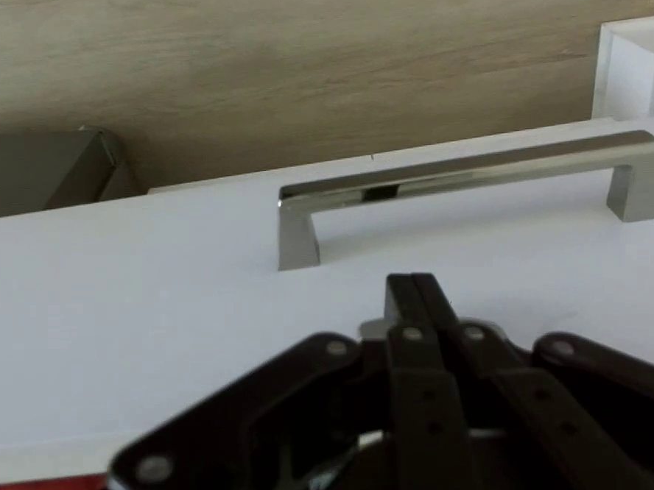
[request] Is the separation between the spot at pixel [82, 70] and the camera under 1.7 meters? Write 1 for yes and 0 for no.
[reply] 1
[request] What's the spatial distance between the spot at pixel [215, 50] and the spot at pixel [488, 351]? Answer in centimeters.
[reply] 86
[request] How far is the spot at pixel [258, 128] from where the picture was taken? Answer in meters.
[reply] 0.96
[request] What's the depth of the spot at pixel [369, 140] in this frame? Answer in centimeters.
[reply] 98
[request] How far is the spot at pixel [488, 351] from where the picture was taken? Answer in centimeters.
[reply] 12
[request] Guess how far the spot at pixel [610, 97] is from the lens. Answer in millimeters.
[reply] 901
